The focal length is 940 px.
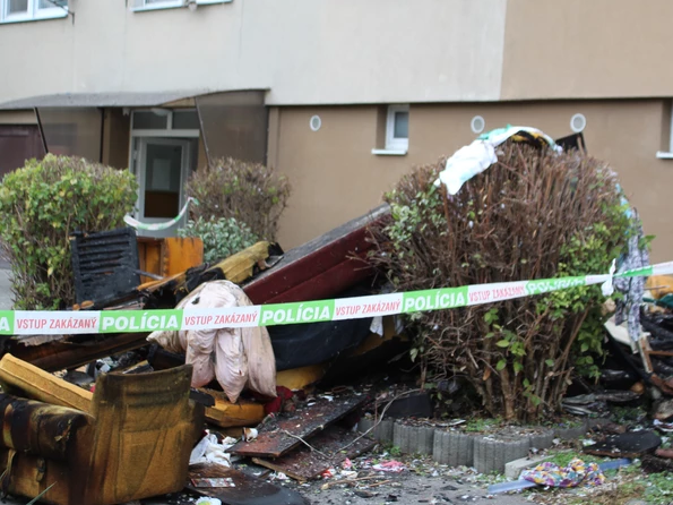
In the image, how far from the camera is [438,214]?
6331 millimetres

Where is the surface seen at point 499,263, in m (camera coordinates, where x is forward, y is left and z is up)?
(6.18, -1.08, -0.07)

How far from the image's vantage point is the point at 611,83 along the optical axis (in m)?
10.2

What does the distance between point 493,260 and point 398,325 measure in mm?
1007

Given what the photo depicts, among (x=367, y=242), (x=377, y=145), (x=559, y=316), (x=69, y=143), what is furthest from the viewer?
(x=69, y=143)

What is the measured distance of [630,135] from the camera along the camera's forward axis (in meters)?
10.2

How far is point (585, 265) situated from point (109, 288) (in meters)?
4.82

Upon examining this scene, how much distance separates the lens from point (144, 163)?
16.3 metres

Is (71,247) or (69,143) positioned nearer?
(71,247)

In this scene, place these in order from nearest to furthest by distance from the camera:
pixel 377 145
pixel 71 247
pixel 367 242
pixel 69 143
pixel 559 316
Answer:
pixel 559 316 → pixel 367 242 → pixel 71 247 → pixel 377 145 → pixel 69 143

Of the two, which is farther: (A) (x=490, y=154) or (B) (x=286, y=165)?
(B) (x=286, y=165)

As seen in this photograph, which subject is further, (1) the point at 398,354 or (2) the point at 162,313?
(1) the point at 398,354

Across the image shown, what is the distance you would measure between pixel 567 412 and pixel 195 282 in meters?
3.06

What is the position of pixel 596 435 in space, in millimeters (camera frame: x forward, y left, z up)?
(6462, -1808, -1270)

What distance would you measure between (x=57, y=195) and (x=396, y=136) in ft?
16.1

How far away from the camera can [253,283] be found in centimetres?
725

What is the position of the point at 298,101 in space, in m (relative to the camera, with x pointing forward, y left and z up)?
(13.31, 0.54, 2.14)

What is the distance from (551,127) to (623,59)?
3.73 ft

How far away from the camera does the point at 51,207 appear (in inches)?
368

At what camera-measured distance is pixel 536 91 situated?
1085 cm

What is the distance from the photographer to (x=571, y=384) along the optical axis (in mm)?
7021

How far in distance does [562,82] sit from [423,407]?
17.6 ft

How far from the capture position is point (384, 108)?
12.6m
